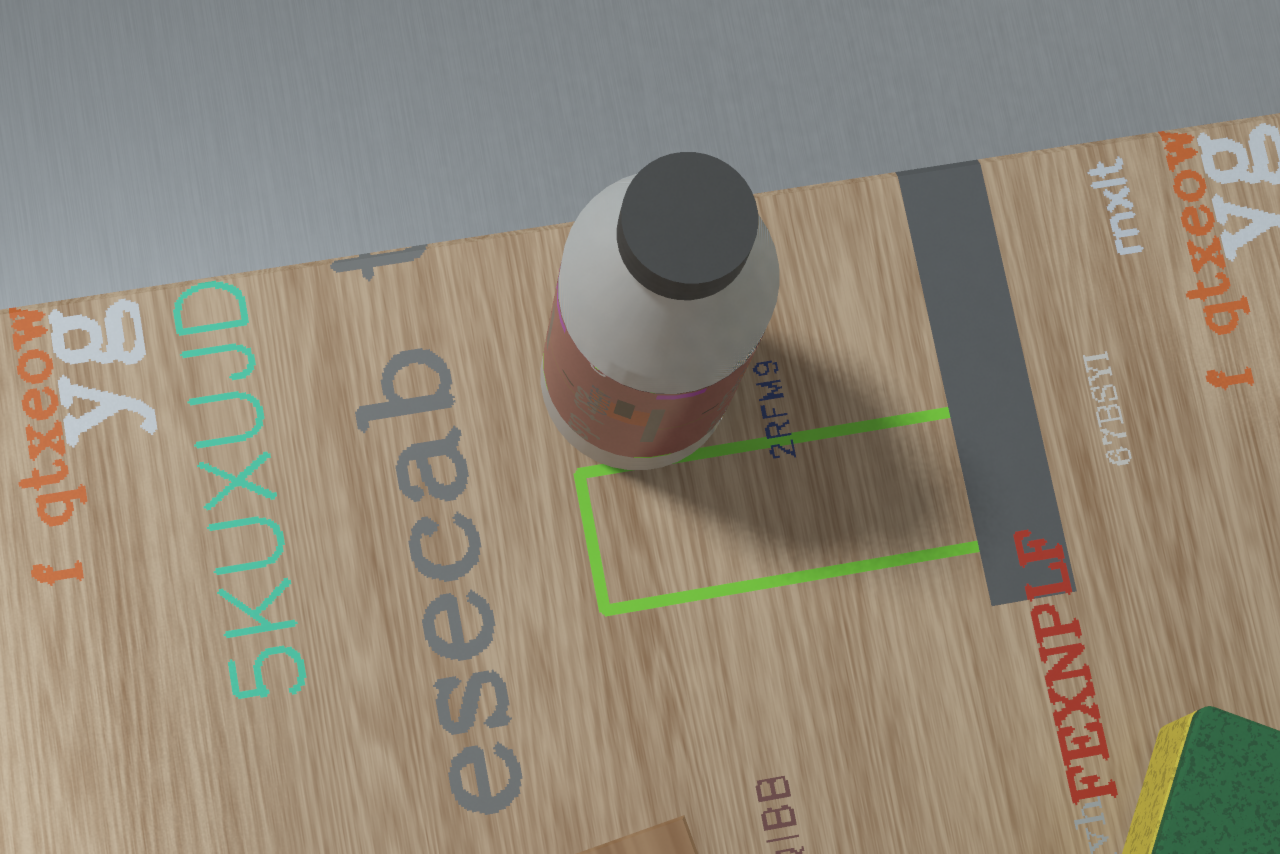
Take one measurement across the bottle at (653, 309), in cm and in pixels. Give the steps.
True size ≈ 4.9 cm
Endpoints: (556, 290), (764, 331)
Size in the image = √((764 − 556)² + (331 − 290)²) = 212 px
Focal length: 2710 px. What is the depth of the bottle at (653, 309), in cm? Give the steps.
Distance = focal length × true size / size in the image = 2710 × 4.9 / 212 = 62.6 cm
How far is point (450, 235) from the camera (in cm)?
165.4
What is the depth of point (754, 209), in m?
0.590
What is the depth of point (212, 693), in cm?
69.3
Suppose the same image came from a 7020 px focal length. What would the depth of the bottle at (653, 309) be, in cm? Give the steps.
Distance = focal length × true size / size in the image = 7020 × 4.9 / 212 = 162.3 cm
